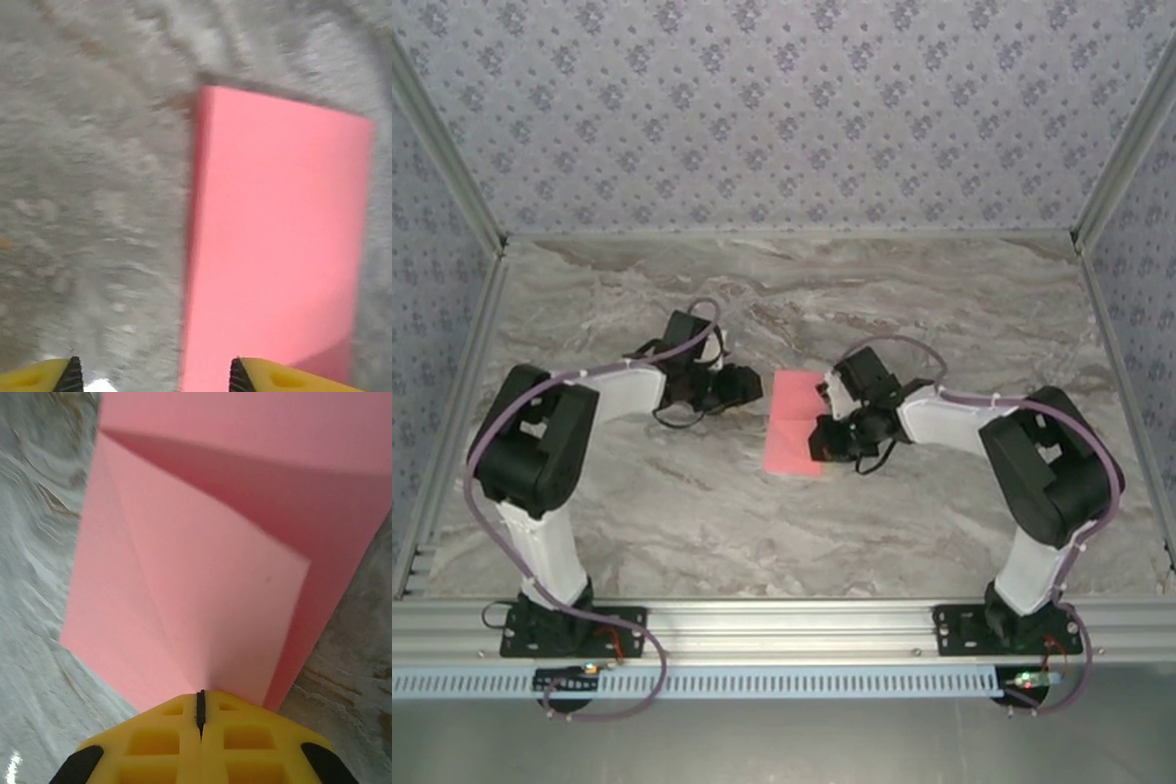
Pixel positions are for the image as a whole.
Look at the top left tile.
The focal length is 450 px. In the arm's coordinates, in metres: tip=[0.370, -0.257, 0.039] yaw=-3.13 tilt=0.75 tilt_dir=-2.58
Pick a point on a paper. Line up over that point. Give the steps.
Paper: pixel (276, 235)
Going straight down, the gripper lands at: (97, 349)
Error right in the image ~ 0.067 m
Error up in the image ~ 0.023 m
Image right, in the arm's axes = (cos(yaw), sin(yaw)) = (cos(-3.13), sin(-3.13)) = (-1.000, -0.012)
Image up, in the arm's axes = (-sin(yaw), cos(yaw)) = (0.012, -1.000)
Move = error right * image right + error up * image up = 0.067 * (-1.000, -0.012) + 0.023 * (0.012, -1.000) = (-0.067, -0.024) m
Target = tip + move = (0.370, -0.257) + (-0.067, -0.024) = (0.303, -0.281) m
Distance to move = sqrt((-0.067)**2 + (-0.024)**2) = 0.071 m
Lined up to begin with (within 0.02 m)? 0.071 >= 0.02, so no
